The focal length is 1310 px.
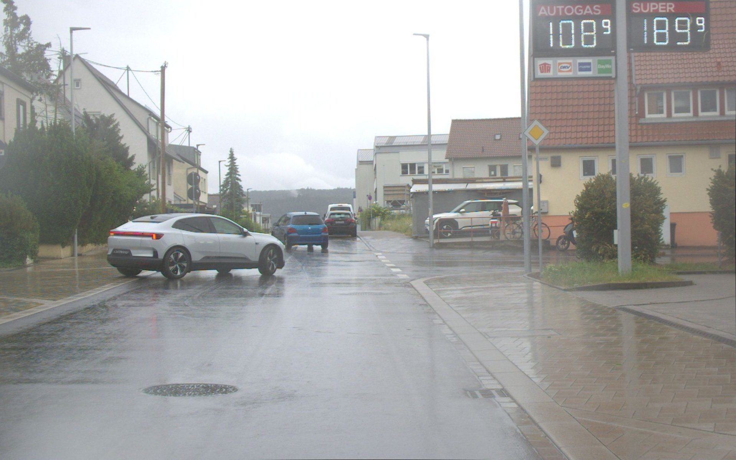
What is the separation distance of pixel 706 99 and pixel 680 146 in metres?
2.12

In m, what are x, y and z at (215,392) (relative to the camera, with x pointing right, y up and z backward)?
(-1.30, -1.44, -11.33)

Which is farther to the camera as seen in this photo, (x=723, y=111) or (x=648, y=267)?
(x=723, y=111)

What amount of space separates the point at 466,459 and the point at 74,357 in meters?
37.5

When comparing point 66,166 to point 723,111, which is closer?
point 66,166

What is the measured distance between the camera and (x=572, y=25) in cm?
2509

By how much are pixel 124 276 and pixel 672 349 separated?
19.3 m

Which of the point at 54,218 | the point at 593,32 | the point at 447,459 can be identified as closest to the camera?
the point at 447,459

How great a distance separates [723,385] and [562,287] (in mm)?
12956

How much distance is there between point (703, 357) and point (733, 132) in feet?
121

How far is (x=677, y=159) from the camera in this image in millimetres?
48517

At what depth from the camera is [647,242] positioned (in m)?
31.0

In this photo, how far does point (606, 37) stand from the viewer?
82.1 ft

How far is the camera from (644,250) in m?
31.1

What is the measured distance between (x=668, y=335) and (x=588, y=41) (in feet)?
36.5

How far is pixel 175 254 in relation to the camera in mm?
30680

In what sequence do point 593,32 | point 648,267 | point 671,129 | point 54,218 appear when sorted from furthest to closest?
point 671,129, point 54,218, point 648,267, point 593,32

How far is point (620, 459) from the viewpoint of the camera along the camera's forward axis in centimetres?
817

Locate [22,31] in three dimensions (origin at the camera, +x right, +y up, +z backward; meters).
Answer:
(-15.66, 8.81, -59.96)

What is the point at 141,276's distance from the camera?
30900mm

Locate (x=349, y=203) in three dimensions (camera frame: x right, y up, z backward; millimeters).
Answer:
(-972, 1285, -77126)

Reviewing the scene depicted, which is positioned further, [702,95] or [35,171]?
[702,95]

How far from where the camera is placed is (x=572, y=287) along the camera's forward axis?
926 inches
